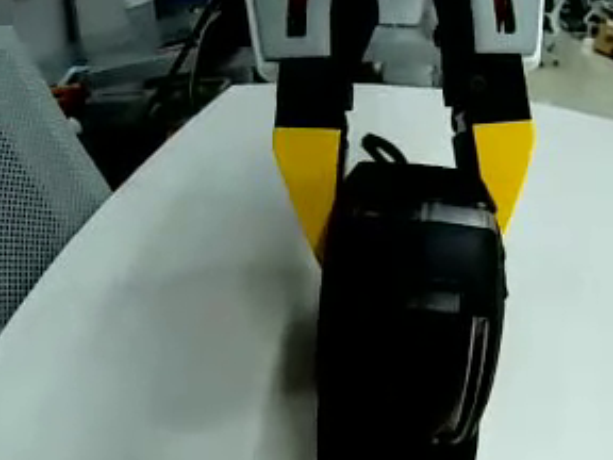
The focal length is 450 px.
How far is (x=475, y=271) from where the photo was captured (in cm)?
10.2

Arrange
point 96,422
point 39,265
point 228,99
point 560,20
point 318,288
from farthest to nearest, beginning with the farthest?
1. point 560,20
2. point 228,99
3. point 39,265
4. point 318,288
5. point 96,422

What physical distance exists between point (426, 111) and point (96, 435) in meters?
0.39

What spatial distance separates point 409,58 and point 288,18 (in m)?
0.89

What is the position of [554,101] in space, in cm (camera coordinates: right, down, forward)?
(150.7, -87.5, 246.9)

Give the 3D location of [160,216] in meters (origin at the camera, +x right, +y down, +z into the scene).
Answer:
(-0.093, -0.011, 0.279)

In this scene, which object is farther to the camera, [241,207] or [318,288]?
[241,207]

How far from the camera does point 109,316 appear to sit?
0.21 metres

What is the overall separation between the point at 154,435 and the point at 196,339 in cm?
4.9

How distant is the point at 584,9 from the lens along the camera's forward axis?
4.09 meters

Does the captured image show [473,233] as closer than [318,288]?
Yes

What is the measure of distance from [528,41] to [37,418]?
0.772ft

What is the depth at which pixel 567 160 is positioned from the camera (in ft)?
1.06

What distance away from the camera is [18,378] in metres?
0.18

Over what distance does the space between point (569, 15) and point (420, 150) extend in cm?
539.9

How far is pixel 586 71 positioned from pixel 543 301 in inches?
157.25

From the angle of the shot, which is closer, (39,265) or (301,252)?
(301,252)

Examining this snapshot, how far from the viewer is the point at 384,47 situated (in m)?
0.94

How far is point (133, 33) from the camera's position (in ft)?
3.65

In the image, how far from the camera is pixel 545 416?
0.473 ft

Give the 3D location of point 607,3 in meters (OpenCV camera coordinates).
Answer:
(3.291, -2.876, 3.970)

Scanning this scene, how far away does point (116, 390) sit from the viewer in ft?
0.56

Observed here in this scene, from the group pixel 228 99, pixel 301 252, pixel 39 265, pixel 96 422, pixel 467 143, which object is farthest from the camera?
pixel 228 99
